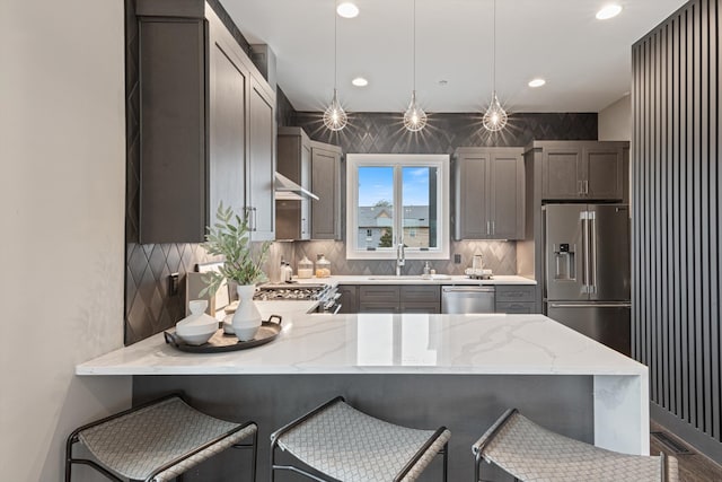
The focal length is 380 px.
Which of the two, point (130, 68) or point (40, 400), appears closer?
point (40, 400)

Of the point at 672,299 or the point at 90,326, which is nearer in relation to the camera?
the point at 90,326

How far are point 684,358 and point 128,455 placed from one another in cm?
312

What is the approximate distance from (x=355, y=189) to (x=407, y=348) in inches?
138

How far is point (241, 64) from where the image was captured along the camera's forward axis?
6.39ft

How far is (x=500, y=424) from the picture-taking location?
1.24 m

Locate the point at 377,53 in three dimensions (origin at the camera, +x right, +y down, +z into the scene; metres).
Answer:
(0.14, -1.60, 3.23)

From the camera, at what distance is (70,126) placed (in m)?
1.24

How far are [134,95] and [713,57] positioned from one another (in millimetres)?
3187

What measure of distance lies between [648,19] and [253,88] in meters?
2.85

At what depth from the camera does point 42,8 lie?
3.77ft

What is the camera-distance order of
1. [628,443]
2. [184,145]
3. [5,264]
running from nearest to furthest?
[5,264]
[628,443]
[184,145]

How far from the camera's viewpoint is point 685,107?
248cm

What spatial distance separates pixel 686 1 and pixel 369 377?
315cm

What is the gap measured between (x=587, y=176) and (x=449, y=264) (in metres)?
1.78

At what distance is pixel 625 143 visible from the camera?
4082 mm

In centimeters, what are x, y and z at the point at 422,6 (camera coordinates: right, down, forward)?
(42, -160, 258)

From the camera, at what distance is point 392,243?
478 cm

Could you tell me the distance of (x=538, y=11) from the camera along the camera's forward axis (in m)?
2.66

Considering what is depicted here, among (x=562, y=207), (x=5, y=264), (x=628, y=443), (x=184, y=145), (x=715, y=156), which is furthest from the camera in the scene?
(x=562, y=207)

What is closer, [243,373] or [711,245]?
[243,373]

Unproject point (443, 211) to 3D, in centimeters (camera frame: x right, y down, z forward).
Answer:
(103, -37, 471)

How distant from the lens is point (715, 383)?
7.30ft
